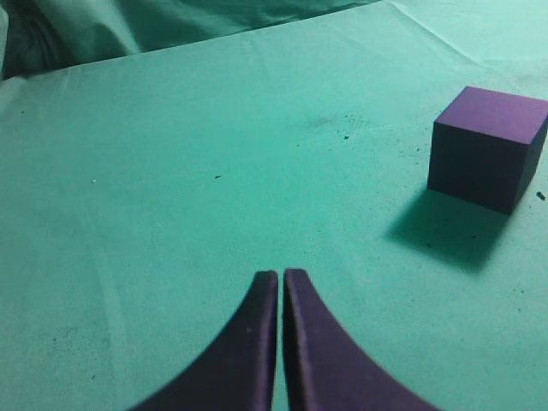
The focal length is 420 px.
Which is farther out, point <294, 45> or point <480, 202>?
point <294, 45>
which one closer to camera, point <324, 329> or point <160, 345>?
point <324, 329>
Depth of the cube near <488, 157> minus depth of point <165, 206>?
-9.0 cm
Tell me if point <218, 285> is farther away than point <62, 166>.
nope
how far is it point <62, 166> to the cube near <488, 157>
40.6 cm
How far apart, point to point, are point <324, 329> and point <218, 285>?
22.1 cm
